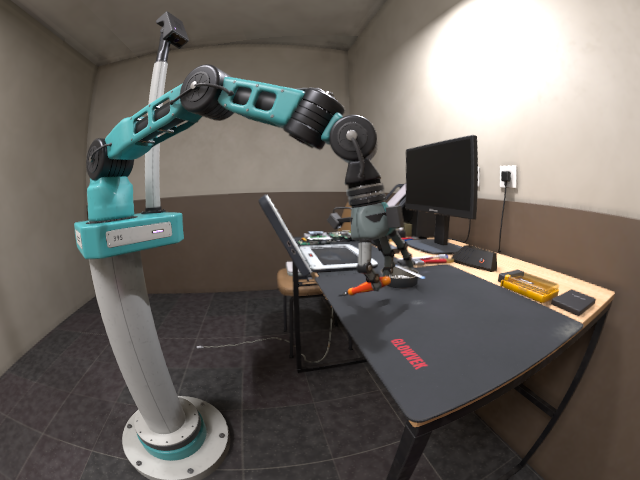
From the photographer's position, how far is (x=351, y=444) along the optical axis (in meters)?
0.813

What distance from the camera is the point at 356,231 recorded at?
15.08 inches

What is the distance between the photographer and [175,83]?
1.940 m

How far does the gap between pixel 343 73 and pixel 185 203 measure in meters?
2.026

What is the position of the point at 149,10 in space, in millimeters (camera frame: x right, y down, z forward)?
(-1328, -1788, 1144)

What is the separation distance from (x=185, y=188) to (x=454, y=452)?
266.7 cm

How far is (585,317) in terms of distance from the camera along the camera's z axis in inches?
11.80

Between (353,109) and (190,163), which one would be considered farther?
(353,109)

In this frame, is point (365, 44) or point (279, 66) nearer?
point (365, 44)

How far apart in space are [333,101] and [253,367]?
139.9cm

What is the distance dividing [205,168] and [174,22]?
168.5 centimetres

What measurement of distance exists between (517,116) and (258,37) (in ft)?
7.655

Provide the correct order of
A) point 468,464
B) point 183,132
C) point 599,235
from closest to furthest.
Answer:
point 599,235 < point 468,464 < point 183,132

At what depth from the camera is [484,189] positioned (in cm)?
91.7

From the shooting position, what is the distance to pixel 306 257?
2.435ft

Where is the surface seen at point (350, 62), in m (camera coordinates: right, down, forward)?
(0.311, -1.809, 2.220)

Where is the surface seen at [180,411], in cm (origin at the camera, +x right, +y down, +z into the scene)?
(-51.6, 63.4, 72.1)

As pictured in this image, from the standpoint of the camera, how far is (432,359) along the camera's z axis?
28.4 cm

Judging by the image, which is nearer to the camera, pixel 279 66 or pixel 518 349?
pixel 518 349

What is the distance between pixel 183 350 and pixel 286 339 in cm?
69.1

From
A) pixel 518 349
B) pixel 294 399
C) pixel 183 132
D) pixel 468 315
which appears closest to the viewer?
pixel 518 349

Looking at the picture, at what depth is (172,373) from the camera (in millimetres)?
1170

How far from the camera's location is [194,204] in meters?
2.209
